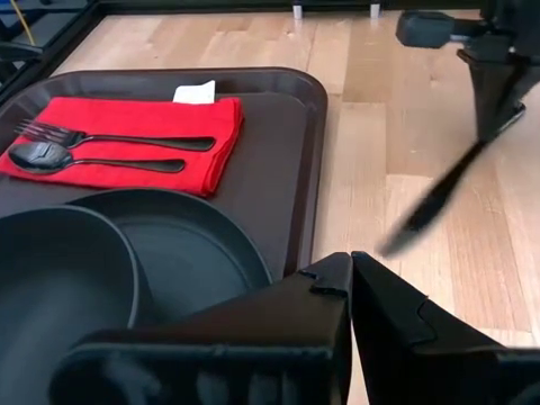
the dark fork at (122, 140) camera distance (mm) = 373
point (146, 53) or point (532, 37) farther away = point (146, 53)
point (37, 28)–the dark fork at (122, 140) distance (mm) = 2800
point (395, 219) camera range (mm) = 280
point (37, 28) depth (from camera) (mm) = 2551
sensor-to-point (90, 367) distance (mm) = 37
